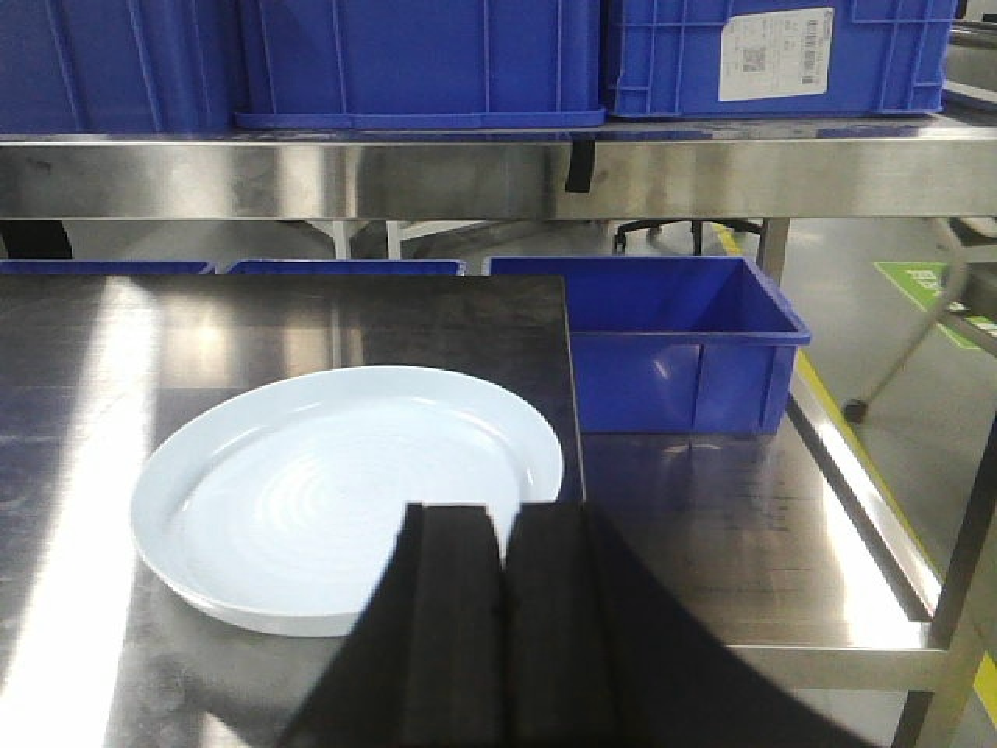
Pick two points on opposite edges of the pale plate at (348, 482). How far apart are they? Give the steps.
Physical size ≈ 17.2 cm
Edges: (166, 582), (512, 393)
Size in pixels = √((512 - 166)² + (582 - 393)²) = 394 px
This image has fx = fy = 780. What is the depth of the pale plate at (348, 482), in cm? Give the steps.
Depth = focal length × physical size / size in pixels = 780 × 17.2 / 394 = 34.1 cm
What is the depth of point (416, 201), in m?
0.573
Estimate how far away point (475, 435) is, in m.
0.381
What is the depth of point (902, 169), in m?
0.553
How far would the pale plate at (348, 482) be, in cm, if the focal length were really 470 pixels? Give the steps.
Depth = focal length × physical size / size in pixels = 470 × 17.2 / 394 = 20.5 cm
